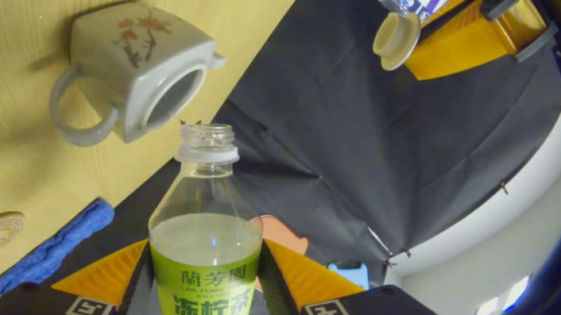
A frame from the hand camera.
Which is at less depth: the spot at pixel x=204, y=202 or the spot at pixel x=329, y=5? Tell me briefly. Answer: The spot at pixel x=204, y=202 is in front.
If you measured from the camera, would the spot at pixel x=243, y=104 or the spot at pixel x=107, y=278 be closer? Tell me briefly. Answer: The spot at pixel x=107, y=278, by the look of it.
So how far away from us is the spot at pixel x=317, y=95 in this picture? In centimeters, please. Tell me briefly. Answer: I'd estimate 98.7 cm.
Please determine whether the spot at pixel x=249, y=289 is closer to the camera than the spot at pixel x=83, y=261. (yes/no) Answer: Yes
distance from the spot at pixel x=107, y=278 to the spot at pixel x=329, y=5? In centimeters, please. Tell me briefly. Answer: That's roughly 118.9 cm.
